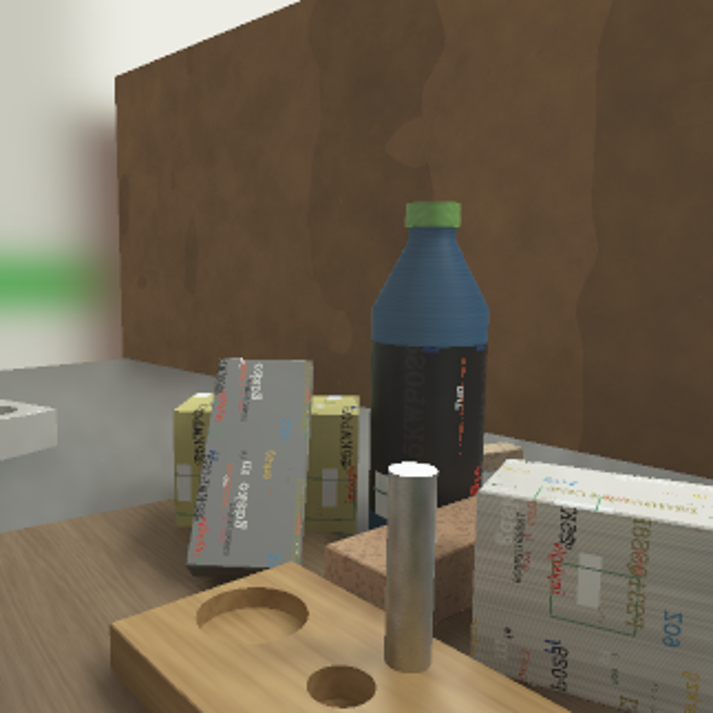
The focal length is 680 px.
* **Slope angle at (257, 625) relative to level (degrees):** 0°
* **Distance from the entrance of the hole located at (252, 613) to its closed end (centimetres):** 0.9 cm
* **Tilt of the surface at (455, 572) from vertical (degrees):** 0°
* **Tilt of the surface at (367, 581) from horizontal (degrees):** 89°
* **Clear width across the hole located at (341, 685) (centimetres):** 2.3 cm
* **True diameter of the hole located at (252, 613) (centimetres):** 4.4 cm
